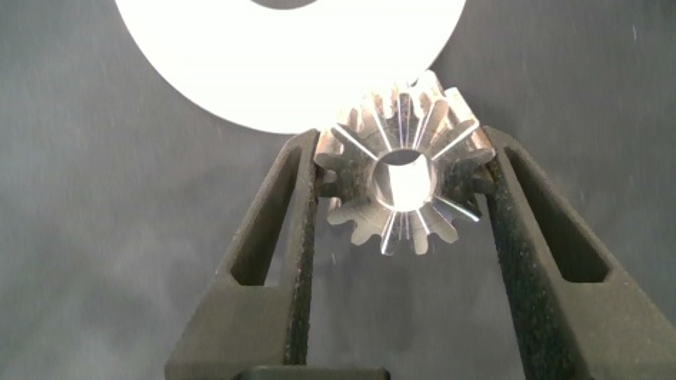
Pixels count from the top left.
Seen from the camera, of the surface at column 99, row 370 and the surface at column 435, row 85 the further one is the surface at column 99, row 370.
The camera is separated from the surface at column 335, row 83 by eighteen centimetres.
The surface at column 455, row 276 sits twenty-one centimetres from the camera.
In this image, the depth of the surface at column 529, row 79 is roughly eighteen centimetres.
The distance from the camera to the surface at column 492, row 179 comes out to ten centimetres.
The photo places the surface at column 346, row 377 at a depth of six centimetres.
